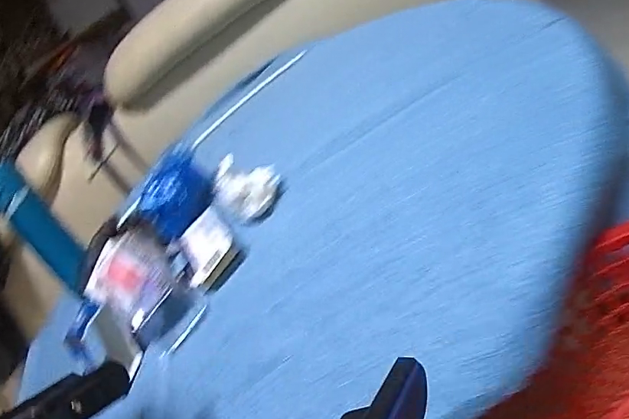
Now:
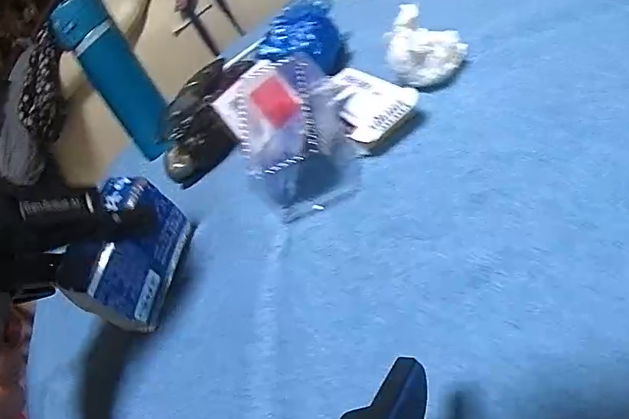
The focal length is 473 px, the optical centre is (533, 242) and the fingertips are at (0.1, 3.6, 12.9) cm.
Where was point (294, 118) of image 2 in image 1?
[147, 279]
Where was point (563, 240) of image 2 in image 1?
[313, 335]
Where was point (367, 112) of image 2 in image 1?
[204, 258]
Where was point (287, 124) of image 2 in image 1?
[142, 285]
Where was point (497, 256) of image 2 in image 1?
[272, 357]
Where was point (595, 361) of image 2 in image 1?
out of view
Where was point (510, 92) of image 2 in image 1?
[305, 214]
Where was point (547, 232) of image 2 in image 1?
[304, 331]
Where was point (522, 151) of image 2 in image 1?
[301, 267]
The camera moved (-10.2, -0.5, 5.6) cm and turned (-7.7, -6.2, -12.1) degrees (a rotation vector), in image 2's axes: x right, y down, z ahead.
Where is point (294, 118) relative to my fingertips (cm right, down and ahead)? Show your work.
In image 1: (147, 279)
Lens distortion: too large to triangulate
Estimated depth ≈ 22.5 cm
Right of the camera ≈ -12.9 cm
Down from the camera ≈ -6.7 cm
From the fingertips = (right, down, depth) − fingertips = (-12.9, -6.7, 22.5) − (0.1, 3.6, 12.9) = (-13.0, -10.3, 9.6) cm
Is that point where the fingertips would close? no
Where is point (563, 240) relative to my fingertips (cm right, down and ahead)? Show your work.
In image 1: (313, 335)
Lens distortion: too large to triangulate
Estimated depth ≈ 18.2 cm
Right of the camera = (x − centre x) × depth ÷ focal length = (563 − 533) × 18.2 ÷ 473 = 1.2 cm
Down from the camera = (y − centre y) × depth ÷ focal length = (240 − 242) × 18.2 ÷ 473 = -0.1 cm
From the fingertips = (right, down, depth) − fingertips = (1.2, -0.1, 18.2) − (0.1, 3.6, 12.9) = (1.1, -3.7, 5.3) cm
Is that point where the fingertips would close? no
